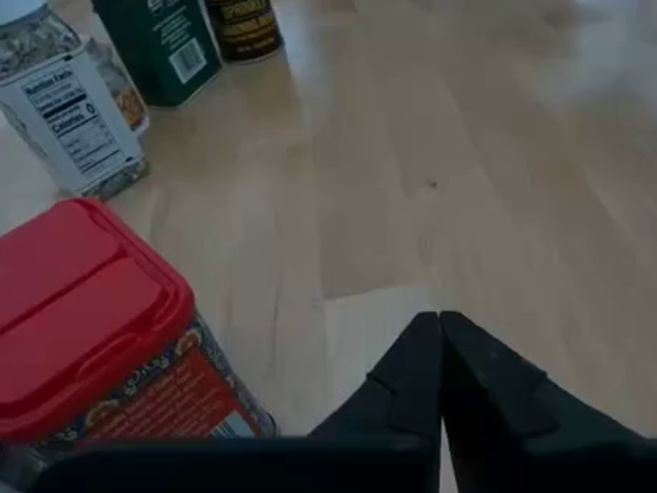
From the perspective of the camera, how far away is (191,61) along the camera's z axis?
1.175 feet

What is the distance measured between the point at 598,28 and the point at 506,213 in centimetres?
19.8

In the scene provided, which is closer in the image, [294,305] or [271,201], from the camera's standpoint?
[294,305]

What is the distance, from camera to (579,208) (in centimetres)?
22.2

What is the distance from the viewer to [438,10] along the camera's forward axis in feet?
1.280

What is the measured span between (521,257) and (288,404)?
0.112 meters

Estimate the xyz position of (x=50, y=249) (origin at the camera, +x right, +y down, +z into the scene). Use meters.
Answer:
(-0.070, 0.001, 0.138)

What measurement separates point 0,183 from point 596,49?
1.245ft

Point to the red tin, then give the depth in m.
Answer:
[60,331], 0.119 m

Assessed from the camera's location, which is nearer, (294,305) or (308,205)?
(294,305)

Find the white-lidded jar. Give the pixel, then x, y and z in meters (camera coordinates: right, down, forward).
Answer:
(35, 72), at (-0.130, -0.078, 0.245)

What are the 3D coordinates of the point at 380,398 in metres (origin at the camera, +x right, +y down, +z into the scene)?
(0.007, 0.020, 0.068)

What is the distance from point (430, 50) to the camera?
1.138 feet

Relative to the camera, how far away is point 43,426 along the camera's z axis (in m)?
0.108

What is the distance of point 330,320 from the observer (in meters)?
0.209

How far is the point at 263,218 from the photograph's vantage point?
260 millimetres

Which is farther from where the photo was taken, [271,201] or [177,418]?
[271,201]

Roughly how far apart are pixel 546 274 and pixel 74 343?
0.168 m

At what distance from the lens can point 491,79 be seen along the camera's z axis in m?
0.309
